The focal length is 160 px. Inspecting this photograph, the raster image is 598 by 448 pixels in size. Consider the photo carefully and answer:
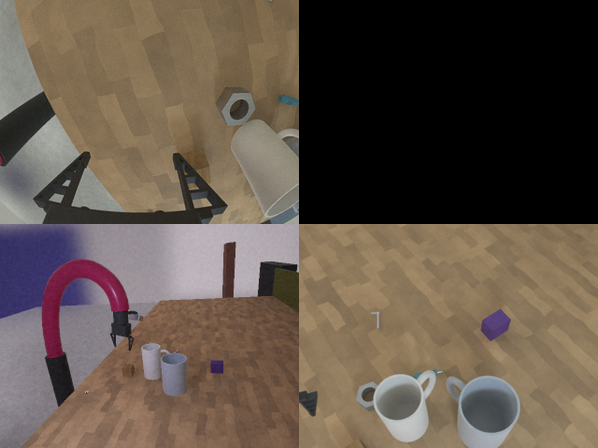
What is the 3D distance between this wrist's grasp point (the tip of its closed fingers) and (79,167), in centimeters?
4.1

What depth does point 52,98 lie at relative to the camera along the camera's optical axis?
171 millimetres

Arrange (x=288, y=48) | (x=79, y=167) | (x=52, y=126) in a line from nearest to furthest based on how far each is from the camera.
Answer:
(x=79, y=167)
(x=288, y=48)
(x=52, y=126)

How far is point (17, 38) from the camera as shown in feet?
2.255

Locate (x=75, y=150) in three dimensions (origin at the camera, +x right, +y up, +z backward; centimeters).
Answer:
(-55.5, -29.4, -106.1)

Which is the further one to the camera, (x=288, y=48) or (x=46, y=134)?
(x=46, y=134)

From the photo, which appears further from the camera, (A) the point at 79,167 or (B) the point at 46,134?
(B) the point at 46,134

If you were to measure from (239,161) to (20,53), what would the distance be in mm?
1217

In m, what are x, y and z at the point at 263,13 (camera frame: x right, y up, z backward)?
(0.129, 0.111, -0.117)

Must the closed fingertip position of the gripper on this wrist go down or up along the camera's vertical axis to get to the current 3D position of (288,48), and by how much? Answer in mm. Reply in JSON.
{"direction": "up", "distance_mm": 117}

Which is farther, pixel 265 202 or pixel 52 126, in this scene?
pixel 52 126

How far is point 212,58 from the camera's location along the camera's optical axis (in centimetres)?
14.6

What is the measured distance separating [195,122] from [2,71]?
1.369m

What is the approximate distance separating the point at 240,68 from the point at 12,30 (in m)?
1.255

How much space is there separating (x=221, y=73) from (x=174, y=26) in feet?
0.232

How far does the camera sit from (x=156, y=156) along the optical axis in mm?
205

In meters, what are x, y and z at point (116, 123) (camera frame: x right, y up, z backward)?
(-0.040, -0.014, -0.184)

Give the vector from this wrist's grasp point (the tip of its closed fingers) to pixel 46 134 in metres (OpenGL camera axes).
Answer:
(-0.777, -0.135, -0.887)

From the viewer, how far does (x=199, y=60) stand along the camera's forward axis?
0.485 feet

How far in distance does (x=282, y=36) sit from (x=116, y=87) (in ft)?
0.695

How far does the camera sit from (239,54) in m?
0.142

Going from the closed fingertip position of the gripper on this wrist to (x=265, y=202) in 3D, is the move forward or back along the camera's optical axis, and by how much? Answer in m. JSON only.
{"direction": "back", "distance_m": 0.021}

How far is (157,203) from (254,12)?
332 mm

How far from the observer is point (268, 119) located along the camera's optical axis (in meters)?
0.175

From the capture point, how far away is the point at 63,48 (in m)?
0.144

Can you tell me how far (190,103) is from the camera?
17.0 cm

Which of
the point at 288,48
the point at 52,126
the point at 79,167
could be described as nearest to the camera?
the point at 79,167
